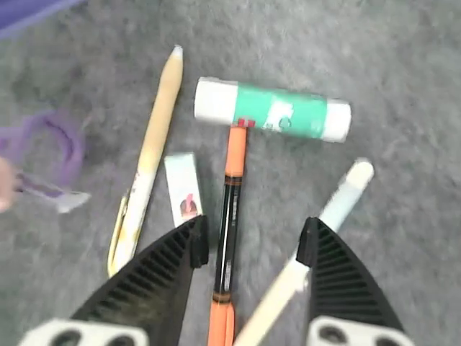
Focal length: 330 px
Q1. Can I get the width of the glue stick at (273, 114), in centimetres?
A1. 2.2 cm

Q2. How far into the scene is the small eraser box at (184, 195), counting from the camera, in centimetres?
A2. 17.7 cm

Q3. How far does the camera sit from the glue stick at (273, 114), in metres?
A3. 0.172 m

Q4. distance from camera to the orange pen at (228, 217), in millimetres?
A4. 186 mm

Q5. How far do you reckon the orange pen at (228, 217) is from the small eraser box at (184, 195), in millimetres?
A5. 29 mm

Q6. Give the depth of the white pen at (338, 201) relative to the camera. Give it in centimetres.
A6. 18.5 cm

